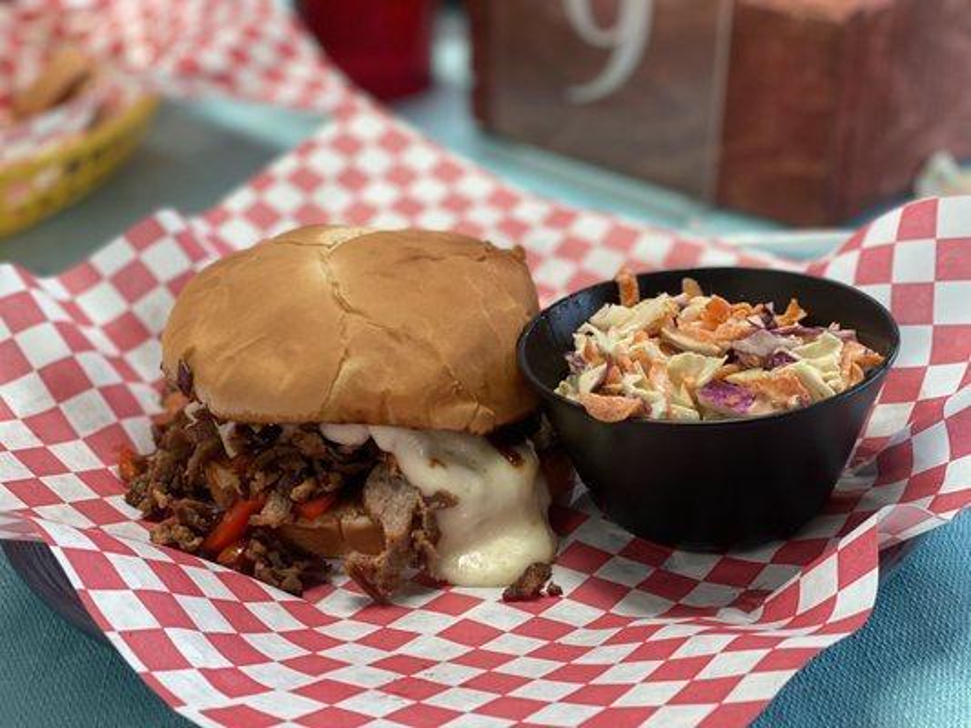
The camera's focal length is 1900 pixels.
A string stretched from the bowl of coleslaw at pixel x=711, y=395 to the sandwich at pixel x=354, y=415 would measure 10.9 cm.
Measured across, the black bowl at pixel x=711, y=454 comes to 9.5 cm.
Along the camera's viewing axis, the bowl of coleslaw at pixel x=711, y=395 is 56.3 cm out.
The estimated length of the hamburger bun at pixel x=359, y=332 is 11.1 cm.
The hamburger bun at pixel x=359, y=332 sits 59.0 cm from the camera.
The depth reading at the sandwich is 58.1 cm.
